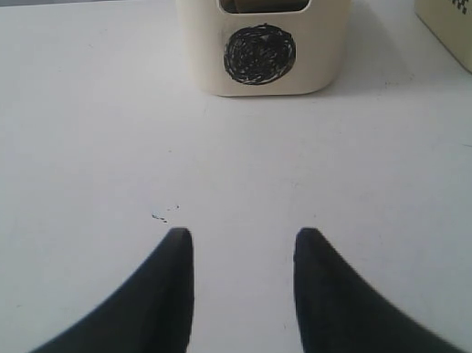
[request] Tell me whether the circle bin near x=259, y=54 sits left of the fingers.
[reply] no
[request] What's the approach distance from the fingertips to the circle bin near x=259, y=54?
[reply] ~12 in
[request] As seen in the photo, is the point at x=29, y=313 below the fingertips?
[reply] yes
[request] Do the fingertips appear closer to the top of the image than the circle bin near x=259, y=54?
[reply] no
